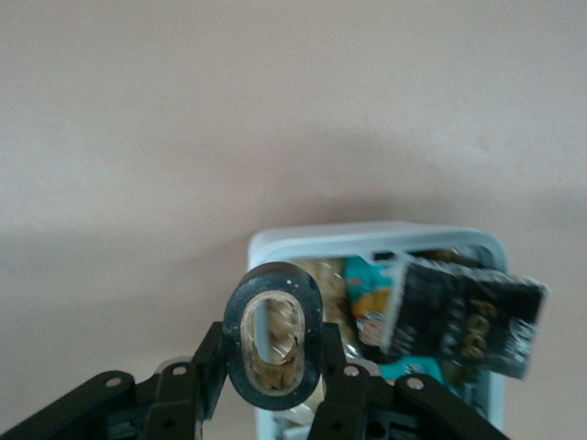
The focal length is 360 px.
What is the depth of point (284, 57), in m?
0.290
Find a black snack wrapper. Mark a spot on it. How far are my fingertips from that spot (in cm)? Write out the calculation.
Where the fingertips would meet: pixel (274, 358), depth ~ 16.4 cm
Black snack wrapper: pixel (463, 315), depth ~ 19.5 cm
Forward = object depth - fingertip depth = 19.5 - 16.4 = 3.1 cm
Right of the fingertips ~ 10.3 cm
Down from the fingertips ~ -1.2 cm
Distance = sqrt(forward**2 + right**2 + down**2) = sqrt(3.1**2 + 10.3**2 + (-1.2)**2) = 10.8 cm
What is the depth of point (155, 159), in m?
0.282
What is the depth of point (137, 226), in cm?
28.4
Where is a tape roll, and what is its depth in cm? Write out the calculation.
Location: (271, 385)
Edges: (272, 263), (272, 410)
Apparent size = 410 - 263 = 147 px
Real size ~ 5.7 cm
Distance = focal length * real size / apparent size = 360 * 5.7 / 147 = 14.0 cm
